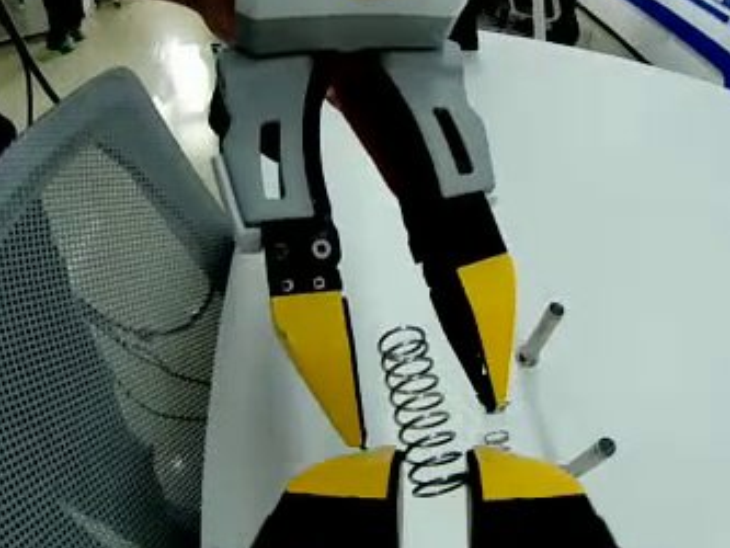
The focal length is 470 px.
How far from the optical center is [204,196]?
34.7 cm

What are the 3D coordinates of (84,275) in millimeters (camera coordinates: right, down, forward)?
(-175, 5, 250)

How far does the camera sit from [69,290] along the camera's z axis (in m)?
0.238

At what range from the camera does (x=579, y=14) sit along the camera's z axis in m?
3.633

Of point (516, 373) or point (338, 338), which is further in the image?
point (516, 373)

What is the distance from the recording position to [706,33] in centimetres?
209.4

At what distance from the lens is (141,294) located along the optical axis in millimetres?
293

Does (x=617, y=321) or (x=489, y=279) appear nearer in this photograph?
(x=489, y=279)

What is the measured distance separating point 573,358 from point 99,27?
144.51 inches

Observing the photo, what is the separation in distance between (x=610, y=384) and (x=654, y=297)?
11.3 cm

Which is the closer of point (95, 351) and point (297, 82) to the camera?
point (297, 82)

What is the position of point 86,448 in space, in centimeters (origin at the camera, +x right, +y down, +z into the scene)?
(-16.9, 10.5, 22.6)

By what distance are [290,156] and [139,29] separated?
333.7 cm

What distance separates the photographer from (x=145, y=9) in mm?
2874

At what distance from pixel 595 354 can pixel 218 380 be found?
0.872 feet

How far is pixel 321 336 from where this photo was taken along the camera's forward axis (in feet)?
0.443

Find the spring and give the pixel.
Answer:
(419, 411)

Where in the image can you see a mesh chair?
[60, 351]

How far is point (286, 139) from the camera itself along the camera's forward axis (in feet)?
0.461
